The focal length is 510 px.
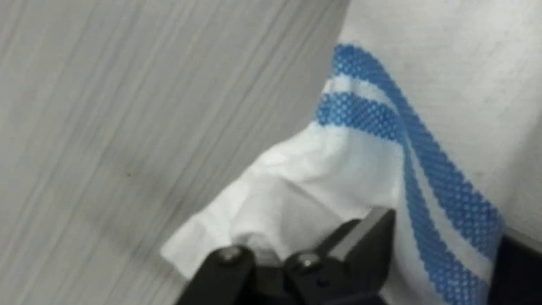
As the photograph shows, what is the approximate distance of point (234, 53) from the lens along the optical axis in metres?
0.166

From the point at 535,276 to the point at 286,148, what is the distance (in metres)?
0.076

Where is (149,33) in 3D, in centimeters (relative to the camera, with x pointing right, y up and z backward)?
(-3.8, 3.8, -16.9)

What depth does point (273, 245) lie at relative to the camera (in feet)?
0.452

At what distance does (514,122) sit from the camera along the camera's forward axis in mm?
123

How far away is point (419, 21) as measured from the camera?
0.130 metres

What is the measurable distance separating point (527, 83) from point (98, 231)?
0.151 m

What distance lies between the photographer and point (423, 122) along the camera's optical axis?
131 mm

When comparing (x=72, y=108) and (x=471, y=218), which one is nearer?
(x=471, y=218)

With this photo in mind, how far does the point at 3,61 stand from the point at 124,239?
72mm

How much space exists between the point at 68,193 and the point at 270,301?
10.8cm

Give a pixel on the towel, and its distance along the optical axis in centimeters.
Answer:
(467, 12), 12.5 centimeters

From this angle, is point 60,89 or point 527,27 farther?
point 60,89

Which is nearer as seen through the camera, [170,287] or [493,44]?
[493,44]

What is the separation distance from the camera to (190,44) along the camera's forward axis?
0.168 meters

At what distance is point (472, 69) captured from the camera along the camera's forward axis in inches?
4.89

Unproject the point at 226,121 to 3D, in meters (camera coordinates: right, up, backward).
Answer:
(-0.014, 0.010, -0.173)

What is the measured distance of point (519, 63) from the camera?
120 mm
